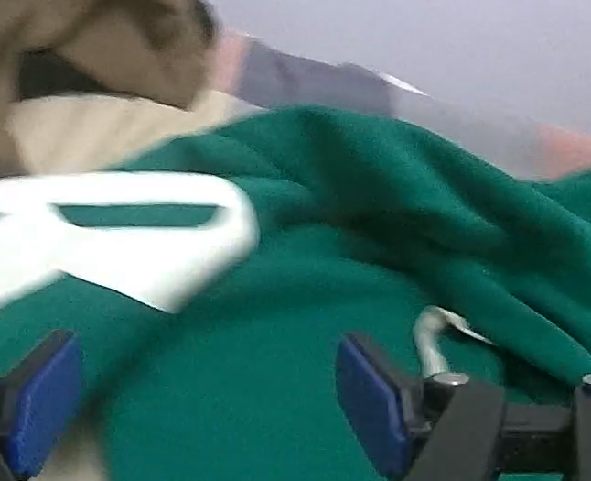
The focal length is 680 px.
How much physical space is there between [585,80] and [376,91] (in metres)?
1.209

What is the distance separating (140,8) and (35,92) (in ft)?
0.386

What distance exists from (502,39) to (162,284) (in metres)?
1.450

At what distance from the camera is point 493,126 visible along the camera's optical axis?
1.993 ft

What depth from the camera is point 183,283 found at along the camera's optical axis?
12.07 inches

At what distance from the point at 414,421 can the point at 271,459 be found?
0.213 metres

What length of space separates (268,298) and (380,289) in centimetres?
8.2

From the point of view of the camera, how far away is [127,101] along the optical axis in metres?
0.557

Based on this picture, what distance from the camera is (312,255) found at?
0.392m

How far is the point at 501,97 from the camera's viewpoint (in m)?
1.626

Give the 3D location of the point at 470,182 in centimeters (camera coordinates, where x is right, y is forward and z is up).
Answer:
(10.7, 40.3, 3.4)

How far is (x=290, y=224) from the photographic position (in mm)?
403

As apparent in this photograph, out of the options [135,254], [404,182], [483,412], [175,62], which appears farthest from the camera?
[175,62]

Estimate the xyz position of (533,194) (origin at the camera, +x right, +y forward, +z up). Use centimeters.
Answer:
(14.7, 39.8, 2.7)

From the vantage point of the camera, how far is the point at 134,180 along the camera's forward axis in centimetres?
33.8

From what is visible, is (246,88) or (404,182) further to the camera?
(246,88)

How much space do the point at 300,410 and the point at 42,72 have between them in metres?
0.366

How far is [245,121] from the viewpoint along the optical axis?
1.322 feet

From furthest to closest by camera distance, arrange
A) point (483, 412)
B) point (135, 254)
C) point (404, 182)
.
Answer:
point (404, 182)
point (135, 254)
point (483, 412)

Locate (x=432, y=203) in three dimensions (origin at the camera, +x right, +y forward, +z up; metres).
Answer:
(0.081, 0.396, 0.021)

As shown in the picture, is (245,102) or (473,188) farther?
(245,102)

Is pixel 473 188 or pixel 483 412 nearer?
pixel 483 412

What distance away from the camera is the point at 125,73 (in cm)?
55.9
